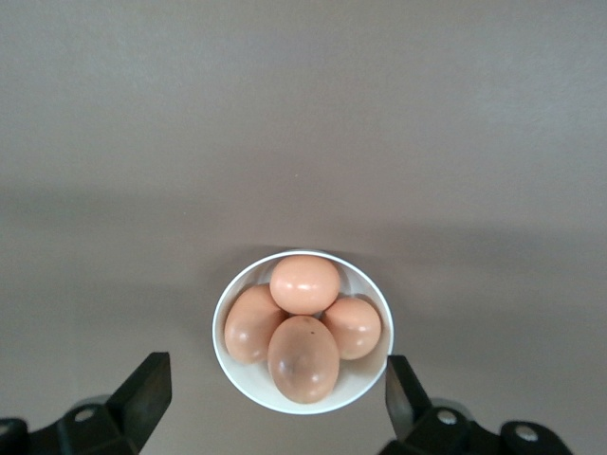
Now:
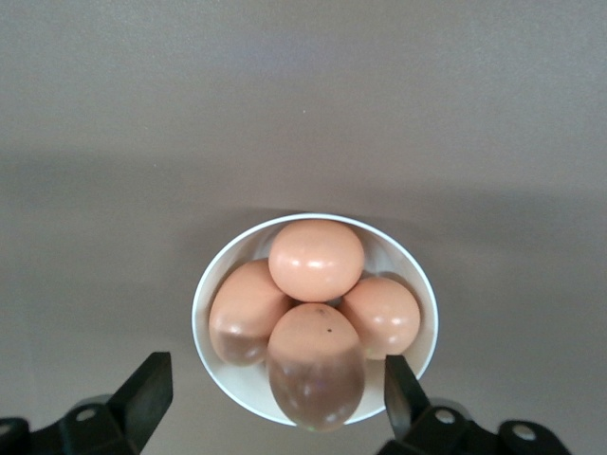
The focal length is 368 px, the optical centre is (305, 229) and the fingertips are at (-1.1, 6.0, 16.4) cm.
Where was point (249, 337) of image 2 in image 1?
[255, 342]
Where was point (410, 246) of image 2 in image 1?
[374, 275]
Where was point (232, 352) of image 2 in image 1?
[242, 353]
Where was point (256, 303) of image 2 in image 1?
[260, 316]
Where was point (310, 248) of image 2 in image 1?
[300, 276]
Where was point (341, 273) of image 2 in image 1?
[323, 293]
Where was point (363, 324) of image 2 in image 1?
[338, 331]
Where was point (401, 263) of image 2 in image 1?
[368, 289]
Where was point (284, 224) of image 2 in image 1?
[280, 258]
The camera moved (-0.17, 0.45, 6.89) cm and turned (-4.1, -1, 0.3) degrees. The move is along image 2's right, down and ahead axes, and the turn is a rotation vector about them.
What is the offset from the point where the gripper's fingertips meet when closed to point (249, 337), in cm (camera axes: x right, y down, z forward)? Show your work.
Match in image 1: (255, 342)
Lens distortion: small
Corrected for the turn = (255, 342) rotated by (4.1, 1, -0.3) degrees = (263, 314)
Shift in y = 314 - 337 = -23 px
Pixels from centre = 314 - 229 = 85 px
Depth = (focal length · move down - pixels from centre · move ahead) / shift = (368 · 0.45 - 85 · 6.89) / (-23) = (165.6 - 585.65) / (-23) = -420.05 / (-23) = 18.3 cm
Right of the camera = (x - centre x) · depth / focal length = (249 - 305) · 18.3 / 368 = -2.8 cm
Down from the camera = (y - centre y) · depth / focal length = (337 - 229) · 18.3 / 368 = 5.4 cm
Offset = (right, down, depth) - fingertips = (-2.8, 5.4, 18.3) - (-1.1, 6.0, 16.4) = (-1.7, -0.6, 1.9) cm
Is that point where the fingertips would close? no
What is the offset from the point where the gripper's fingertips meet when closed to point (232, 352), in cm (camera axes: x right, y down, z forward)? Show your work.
Match in image 1: (242, 353)
Lens distortion: small
Corrected for the turn = (242, 353) rotated by (4.1, 1, -0.3) degrees = (250, 324)
Shift in y = 324 - 352 = -28 px
Pixels from centre = 324 - 229 = 95 px
Depth = (focal length · move down - pixels from centre · move ahead) / shift = (368 · 0.45 - 95 · 6.89) / (-28) = (165.6 - 654.55) / (-28) = -488.95 / (-28) = 17.5 cm
Right of the camera = (x - centre x) · depth / focal length = (232 - 305) · 17.5 / 368 = -3.5 cm
Down from the camera = (y - centre y) · depth / focal length = (352 - 229) · 17.5 / 368 = 5.8 cm
Offset = (right, down, depth) - fingertips = (-3.5, 5.8, 17.5) - (-1.1, 6.0, 16.4) = (-2.4, -0.2, 1.1) cm
Is that point where the fingertips would close? maybe
